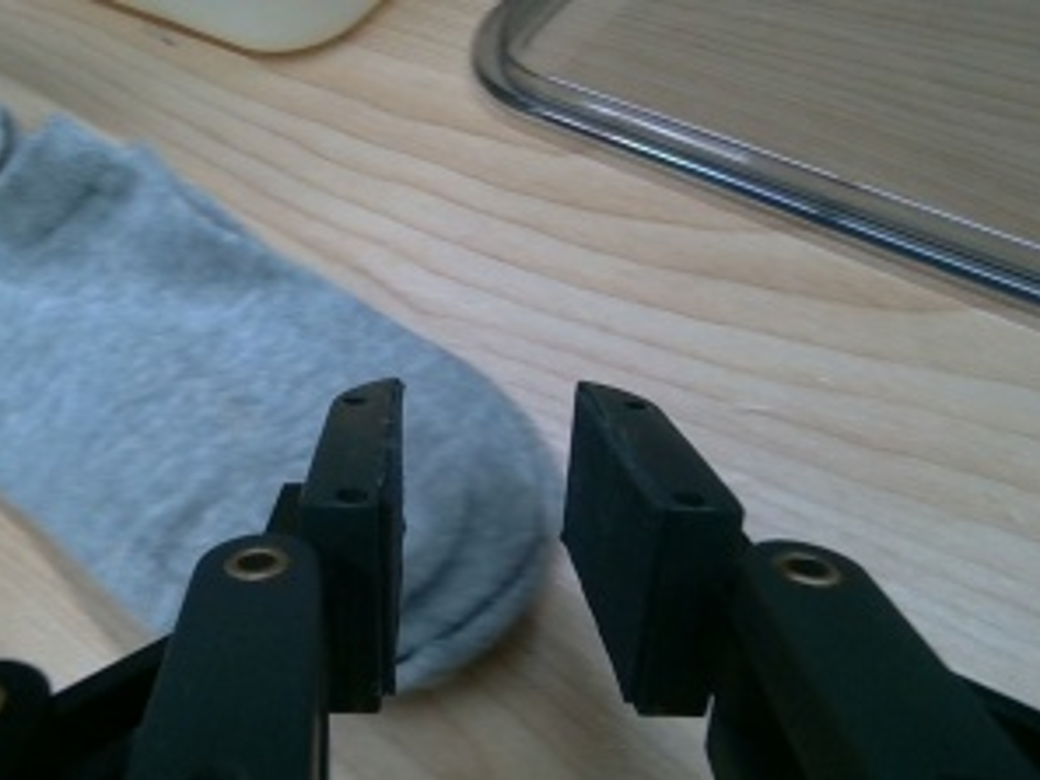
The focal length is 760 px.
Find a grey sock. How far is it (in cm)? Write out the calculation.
Pixel: (68, 327)
Edges: (68, 550), (268, 251)
Size in the image = √((268 - 68)² + (550 - 251)²) = 360 px
Real size ≈ 7.3 cm
Depth = focal length · real size / size in the image = 760 · 7.3 / 360 = 15.4 cm
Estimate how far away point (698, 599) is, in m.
0.073
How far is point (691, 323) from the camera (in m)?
0.149
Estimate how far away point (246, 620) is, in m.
0.061
